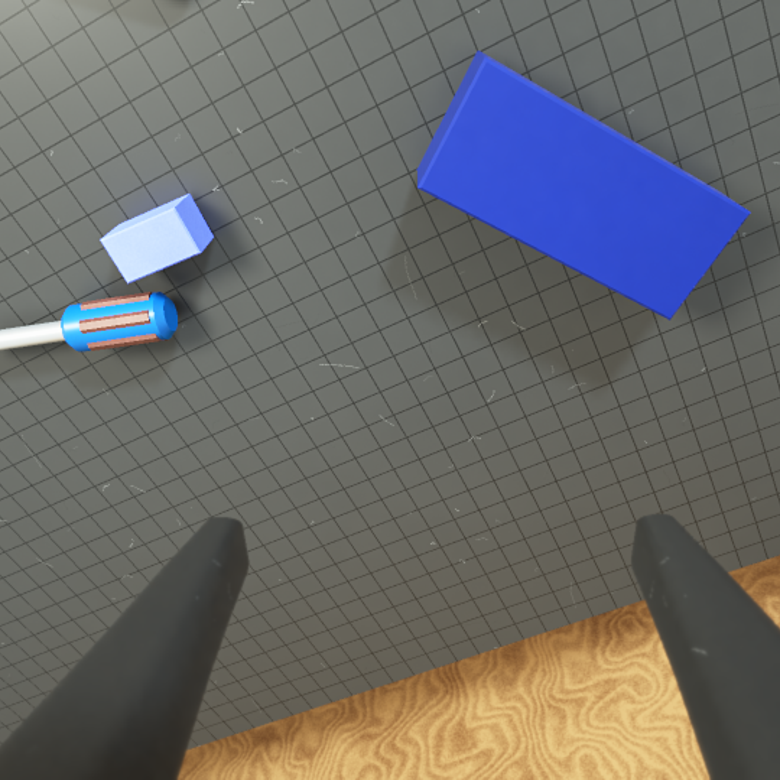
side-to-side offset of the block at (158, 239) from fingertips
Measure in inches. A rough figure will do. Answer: left by 4 in
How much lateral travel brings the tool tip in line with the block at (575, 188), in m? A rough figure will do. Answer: right by 0.05 m
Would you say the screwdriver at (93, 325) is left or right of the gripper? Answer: left
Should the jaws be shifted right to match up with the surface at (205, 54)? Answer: no
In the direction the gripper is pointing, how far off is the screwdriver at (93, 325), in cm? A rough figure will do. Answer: 18 cm
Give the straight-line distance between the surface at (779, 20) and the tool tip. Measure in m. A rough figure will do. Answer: 0.25 m
